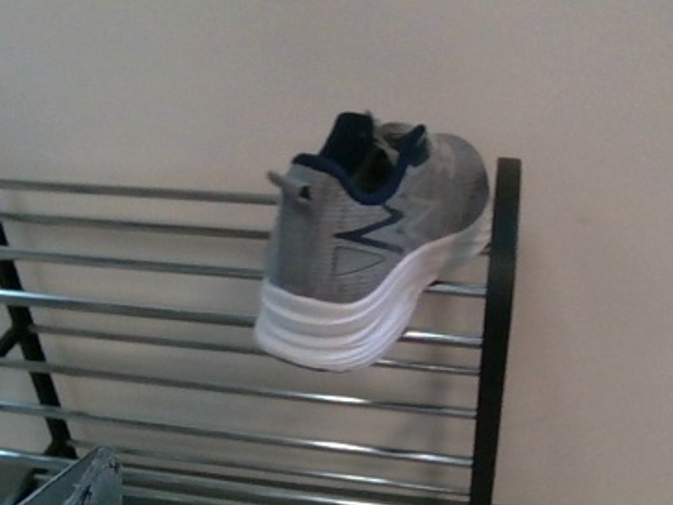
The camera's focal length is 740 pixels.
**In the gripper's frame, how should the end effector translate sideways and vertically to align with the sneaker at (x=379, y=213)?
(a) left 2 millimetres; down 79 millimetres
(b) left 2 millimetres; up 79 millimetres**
a

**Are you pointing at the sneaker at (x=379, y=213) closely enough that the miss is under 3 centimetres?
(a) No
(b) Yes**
a

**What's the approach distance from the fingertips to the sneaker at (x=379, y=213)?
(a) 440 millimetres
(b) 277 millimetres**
b

